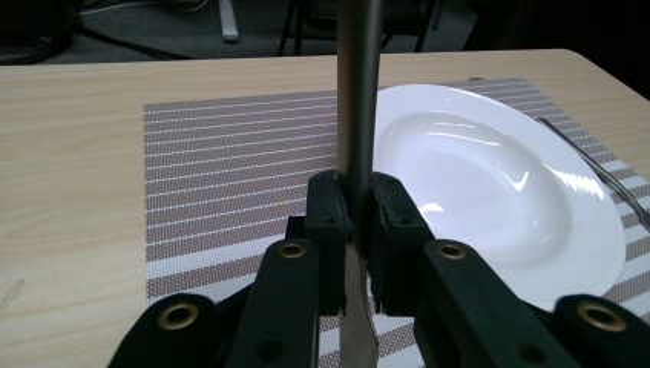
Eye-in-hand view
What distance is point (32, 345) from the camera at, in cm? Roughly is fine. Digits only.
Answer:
16
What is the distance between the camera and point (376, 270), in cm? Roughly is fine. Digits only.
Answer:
9
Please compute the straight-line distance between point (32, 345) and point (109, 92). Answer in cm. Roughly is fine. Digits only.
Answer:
20
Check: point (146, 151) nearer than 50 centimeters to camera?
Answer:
Yes
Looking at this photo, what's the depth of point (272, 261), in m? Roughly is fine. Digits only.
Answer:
0.07
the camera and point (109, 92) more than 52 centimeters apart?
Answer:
No
